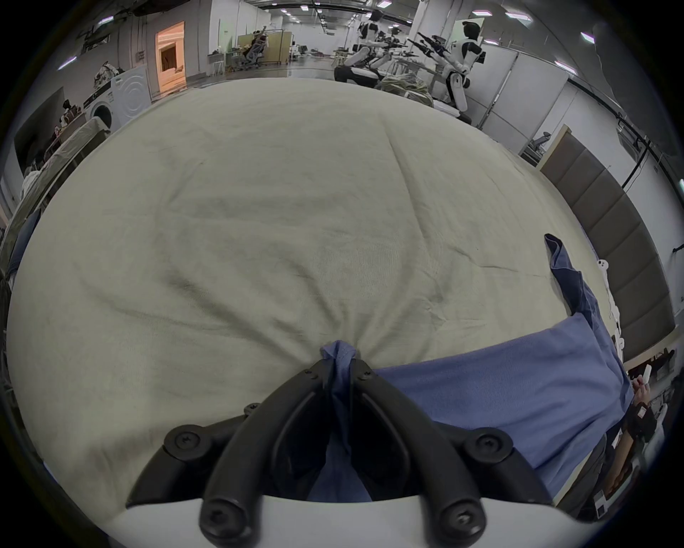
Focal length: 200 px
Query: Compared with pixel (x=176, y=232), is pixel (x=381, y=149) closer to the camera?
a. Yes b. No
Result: b. No
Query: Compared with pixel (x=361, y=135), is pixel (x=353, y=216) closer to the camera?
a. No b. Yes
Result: b. Yes
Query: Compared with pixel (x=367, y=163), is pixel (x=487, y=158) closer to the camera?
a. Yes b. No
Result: b. No
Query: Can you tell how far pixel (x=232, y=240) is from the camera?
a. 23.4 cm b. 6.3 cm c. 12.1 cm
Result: c. 12.1 cm
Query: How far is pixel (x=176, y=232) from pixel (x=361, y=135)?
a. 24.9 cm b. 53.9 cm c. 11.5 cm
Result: a. 24.9 cm
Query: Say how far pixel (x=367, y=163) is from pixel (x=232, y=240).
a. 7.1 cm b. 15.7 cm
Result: b. 15.7 cm
